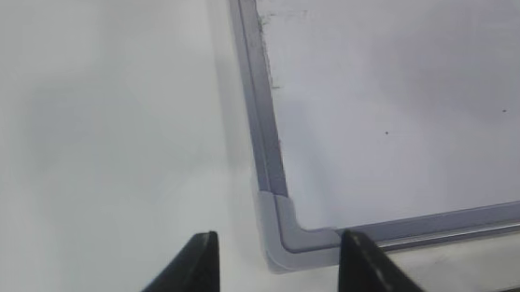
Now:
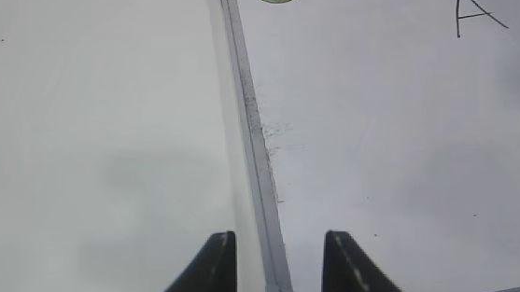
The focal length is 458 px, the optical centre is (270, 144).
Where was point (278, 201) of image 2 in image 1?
[273, 87]
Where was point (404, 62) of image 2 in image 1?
out of view
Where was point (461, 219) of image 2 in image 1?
[486, 115]
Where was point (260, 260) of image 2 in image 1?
[252, 158]
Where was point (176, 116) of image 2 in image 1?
out of view
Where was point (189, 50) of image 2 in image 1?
out of view
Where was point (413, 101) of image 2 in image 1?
out of view
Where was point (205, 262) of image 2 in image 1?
on the gripper
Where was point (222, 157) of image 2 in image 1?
[202, 24]
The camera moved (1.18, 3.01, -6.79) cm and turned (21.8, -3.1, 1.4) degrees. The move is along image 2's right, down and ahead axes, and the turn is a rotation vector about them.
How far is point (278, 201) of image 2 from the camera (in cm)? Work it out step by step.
Same point in image 1: (273, 87)
Lens distortion: small
Without the rotation = (273, 87) rotated by (-21.8, 3.1, -1.4) degrees = (299, 264)
Shift in y = 264 - 201 = 63 px
Pixels from centre = 264 - 144 = 120 px
Depth = (focal length * move down - pixels from centre * move ahead) / shift = (458 * 3.01 - 120 * (-6.79)) / 63 = (1378.58 - (-814.8)) / 63 = 2193.38 / 63 = 34.8 cm
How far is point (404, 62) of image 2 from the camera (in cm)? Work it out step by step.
Same point in image 1: out of view, so can't triangulate
Depth ≈ 43.9 cm
